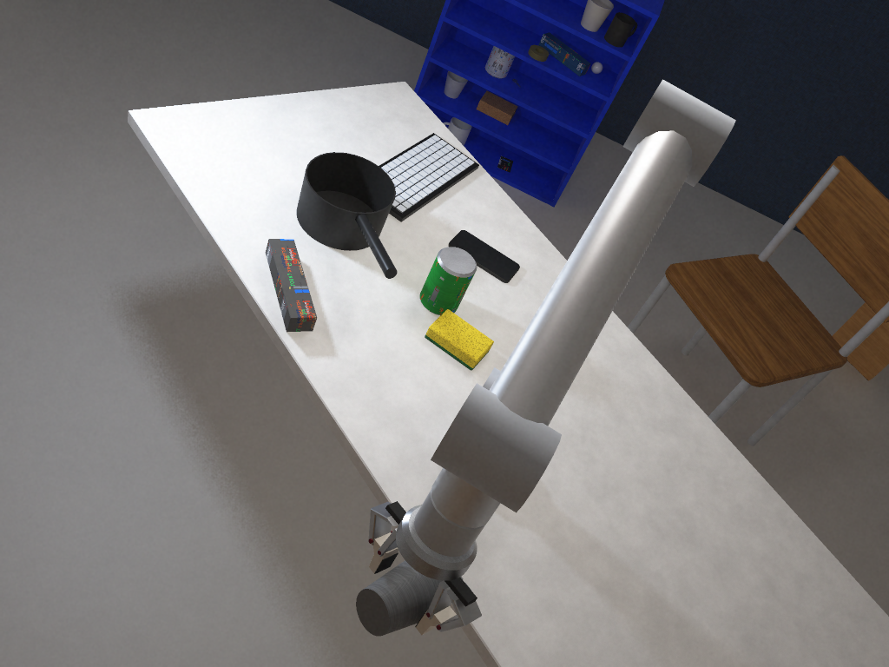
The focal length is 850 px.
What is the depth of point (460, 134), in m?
3.236
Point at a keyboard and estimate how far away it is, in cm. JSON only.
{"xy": [424, 174], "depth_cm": 178.2}
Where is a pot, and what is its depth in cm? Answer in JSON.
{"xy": [350, 193], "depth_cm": 167.4}
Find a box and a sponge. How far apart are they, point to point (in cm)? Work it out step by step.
Box: pixel (291, 286), depth ≈ 142.0 cm
Sponge: pixel (458, 340), depth ≈ 147.5 cm
Offset across the image ≈ 29.5 cm
Depth offset = 147.5 − 142.0 = 5.5 cm
Straight-line distance = √(offset across the image² + depth offset²) = √(29.5² + 5.5²) = 30.0 cm
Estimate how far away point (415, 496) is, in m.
1.270
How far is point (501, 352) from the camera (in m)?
1.532
